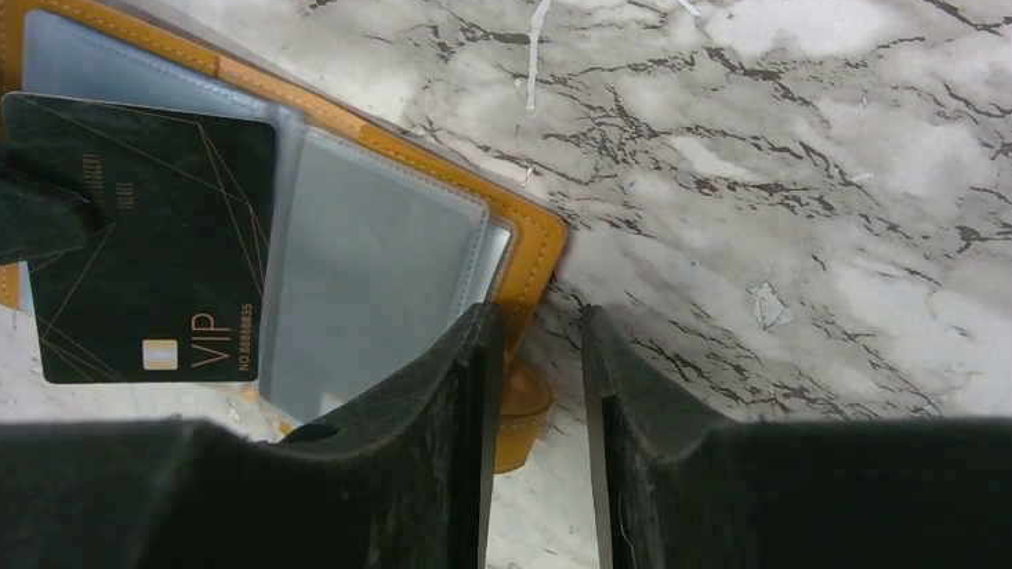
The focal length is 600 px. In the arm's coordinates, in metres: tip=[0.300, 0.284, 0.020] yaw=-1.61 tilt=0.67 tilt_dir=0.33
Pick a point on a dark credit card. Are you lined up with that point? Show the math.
Dark credit card: at (149, 299)
Spot straight below the gripper: (547, 308)
Error right in the image: about -0.105 m
Error up in the image: about 0.001 m
Image right, in the arm's axes = (cos(yaw), sin(yaw)) = (cos(-1.61), sin(-1.61)) = (-0.039, -0.999)
Image up, in the arm's axes = (-sin(yaw), cos(yaw)) = (0.999, -0.039)
Move = error right * image right + error up * image up = -0.105 * (-0.039, -0.999) + 0.001 * (0.999, -0.039) = (0.005, 0.105) m
Target = tip + move = (0.300, 0.284) + (0.005, 0.105) = (0.305, 0.389) m
Distance to move = sqrt(0.005^2 + 0.105^2) = 0.105 m
Lined up (within 0.02 m)? 0.105 >= 0.02, so no
